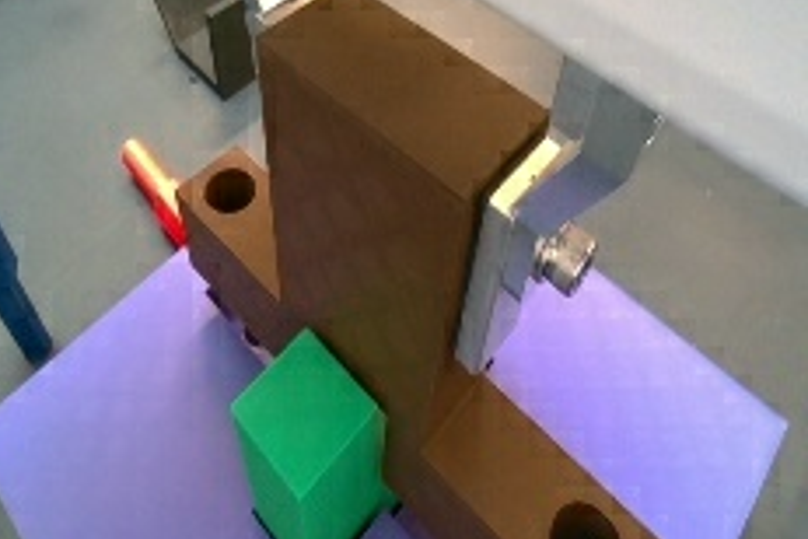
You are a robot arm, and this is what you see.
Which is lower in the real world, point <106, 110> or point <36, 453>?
Point <106, 110>
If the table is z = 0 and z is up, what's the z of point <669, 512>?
52 millimetres
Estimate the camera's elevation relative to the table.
242 millimetres
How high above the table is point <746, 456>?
52 millimetres
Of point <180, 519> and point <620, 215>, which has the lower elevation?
Point <620, 215>
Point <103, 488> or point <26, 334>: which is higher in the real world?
Point <103, 488>
